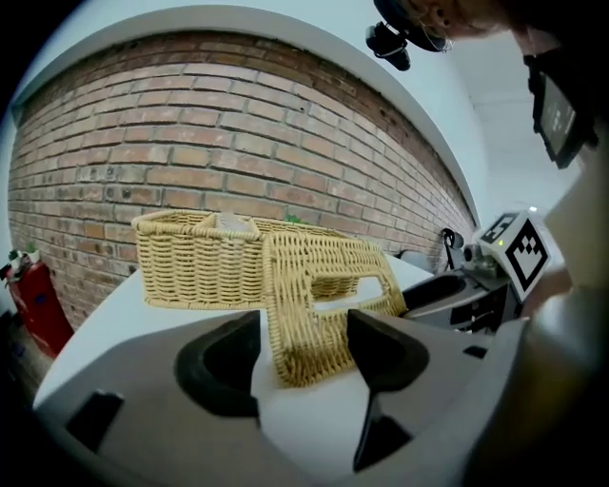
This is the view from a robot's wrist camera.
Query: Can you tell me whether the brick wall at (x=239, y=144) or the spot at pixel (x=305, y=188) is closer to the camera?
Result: The brick wall at (x=239, y=144)
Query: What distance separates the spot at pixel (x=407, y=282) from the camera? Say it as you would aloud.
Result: Fourteen inches
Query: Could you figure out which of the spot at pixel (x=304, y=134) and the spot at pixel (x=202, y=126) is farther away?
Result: The spot at pixel (x=304, y=134)
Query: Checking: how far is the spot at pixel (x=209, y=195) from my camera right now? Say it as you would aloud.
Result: Thirteen inches
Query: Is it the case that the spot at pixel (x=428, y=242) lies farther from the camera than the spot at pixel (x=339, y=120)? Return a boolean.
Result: True
